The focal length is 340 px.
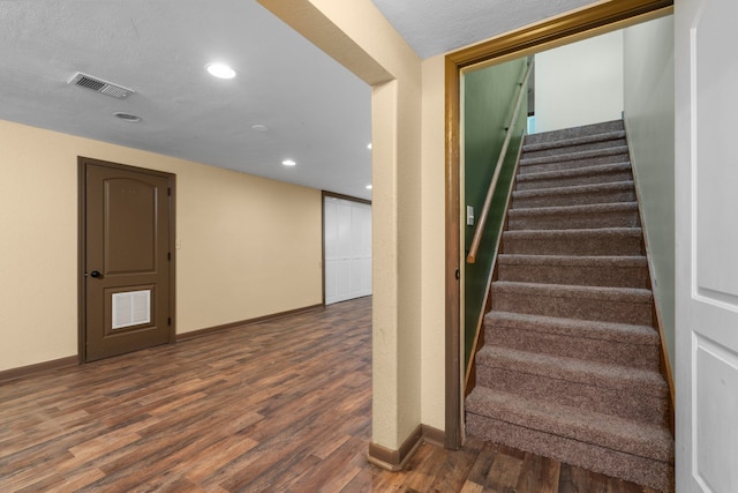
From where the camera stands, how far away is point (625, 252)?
8.28 feet

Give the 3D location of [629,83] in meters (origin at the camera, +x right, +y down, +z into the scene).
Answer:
(2.48, -1.55, 3.24)

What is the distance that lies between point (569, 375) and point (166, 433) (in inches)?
97.1

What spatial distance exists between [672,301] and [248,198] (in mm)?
4996

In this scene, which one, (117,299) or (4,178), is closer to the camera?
(4,178)

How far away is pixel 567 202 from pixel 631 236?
676 mm

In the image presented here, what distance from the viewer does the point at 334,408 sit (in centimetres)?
247

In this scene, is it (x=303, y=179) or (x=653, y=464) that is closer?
(x=653, y=464)

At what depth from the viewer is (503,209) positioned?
3.01 meters

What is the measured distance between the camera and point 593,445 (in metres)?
1.72

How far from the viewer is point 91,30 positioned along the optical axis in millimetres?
1771

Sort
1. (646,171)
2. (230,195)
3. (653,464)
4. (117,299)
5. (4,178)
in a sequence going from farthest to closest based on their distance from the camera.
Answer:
(230,195) > (117,299) > (4,178) > (646,171) > (653,464)

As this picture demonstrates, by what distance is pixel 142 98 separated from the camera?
8.47 ft

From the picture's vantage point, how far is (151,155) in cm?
407

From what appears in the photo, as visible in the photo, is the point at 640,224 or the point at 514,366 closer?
the point at 514,366

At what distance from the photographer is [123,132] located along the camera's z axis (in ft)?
11.0

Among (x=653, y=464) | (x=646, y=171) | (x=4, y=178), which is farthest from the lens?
(x=4, y=178)

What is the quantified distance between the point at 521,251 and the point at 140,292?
4.17m

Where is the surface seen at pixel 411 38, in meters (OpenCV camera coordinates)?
(0.22, -1.08, 1.78)

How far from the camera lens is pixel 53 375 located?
3.18 metres

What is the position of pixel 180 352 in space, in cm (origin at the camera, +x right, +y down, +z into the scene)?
(-215, 121, 388)

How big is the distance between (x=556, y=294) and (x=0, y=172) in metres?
4.69

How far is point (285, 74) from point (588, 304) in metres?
2.50
